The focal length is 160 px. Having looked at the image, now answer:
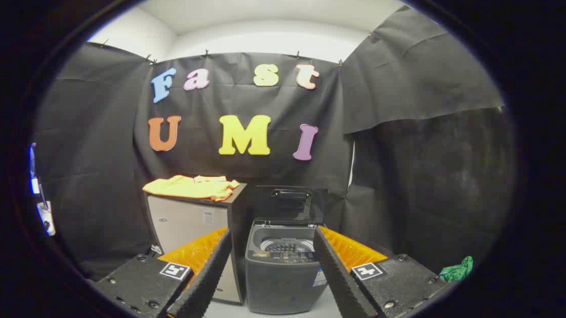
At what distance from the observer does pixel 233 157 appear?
108.4cm

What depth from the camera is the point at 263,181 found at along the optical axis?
114.9 cm

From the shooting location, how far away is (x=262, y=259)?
18.77 inches

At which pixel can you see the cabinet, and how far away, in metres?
(189,220), 0.485 metres

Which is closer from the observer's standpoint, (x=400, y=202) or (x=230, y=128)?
(x=400, y=202)

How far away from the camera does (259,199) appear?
2.478 feet

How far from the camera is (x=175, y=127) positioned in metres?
1.01

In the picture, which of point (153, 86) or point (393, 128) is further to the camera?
point (153, 86)

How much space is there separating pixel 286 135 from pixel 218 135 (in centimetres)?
46.8

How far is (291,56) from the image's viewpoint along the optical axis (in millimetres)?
1093

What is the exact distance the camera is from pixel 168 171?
3.421ft

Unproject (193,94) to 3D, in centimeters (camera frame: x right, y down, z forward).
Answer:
(-66.3, -56.8, 100.6)

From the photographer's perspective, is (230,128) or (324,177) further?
(324,177)

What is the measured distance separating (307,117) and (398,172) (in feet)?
2.47

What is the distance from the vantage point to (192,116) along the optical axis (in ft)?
3.34

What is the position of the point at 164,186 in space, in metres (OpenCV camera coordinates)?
(-0.493, 0.126, 0.541)

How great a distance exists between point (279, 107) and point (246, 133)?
31.6 centimetres

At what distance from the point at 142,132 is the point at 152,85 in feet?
1.71
